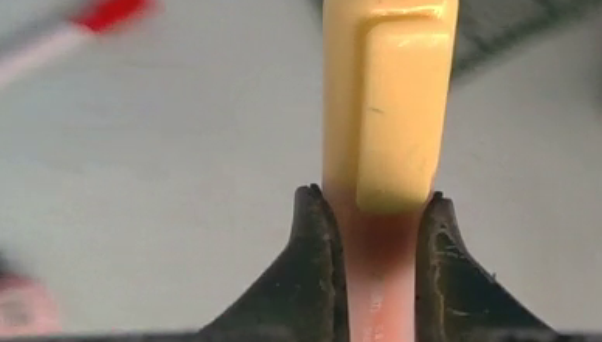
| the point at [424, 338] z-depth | 7.2cm |
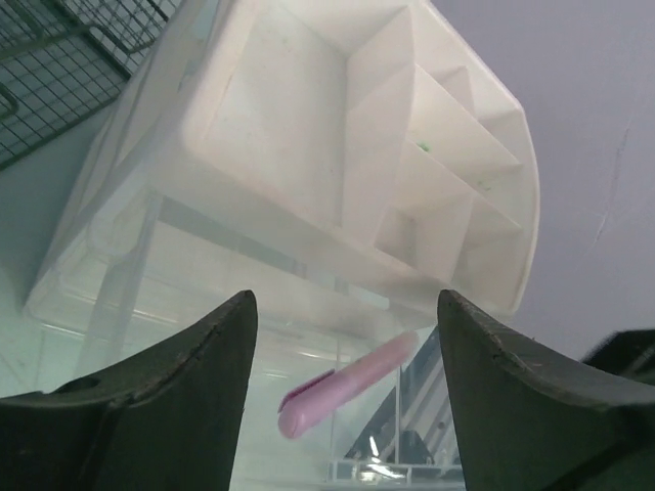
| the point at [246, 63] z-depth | 22.2cm |
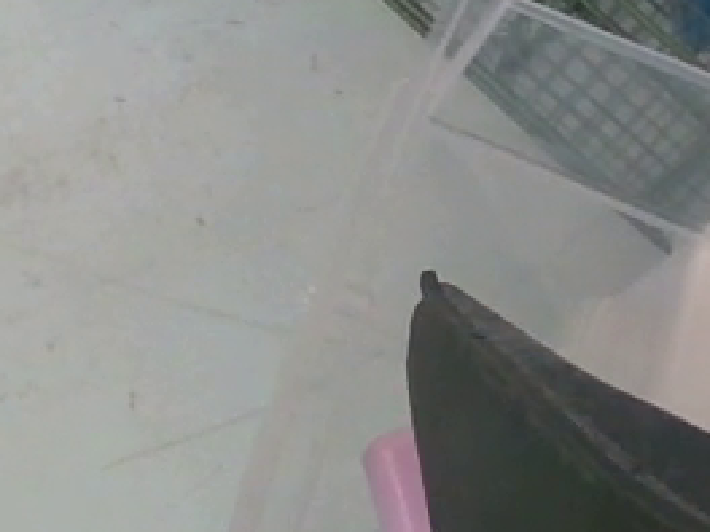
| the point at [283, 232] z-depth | 45.5cm |
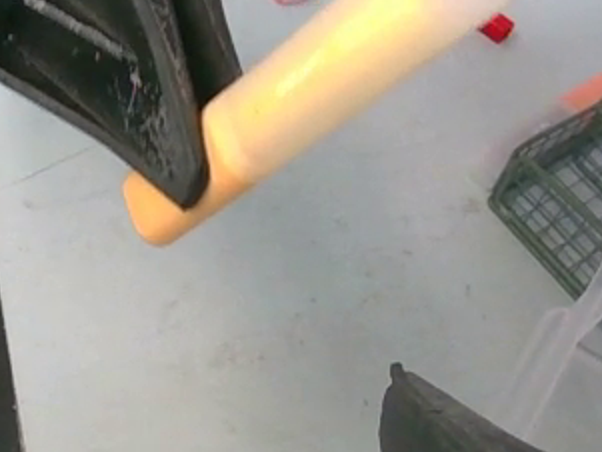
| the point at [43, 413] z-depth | 39.8cm |
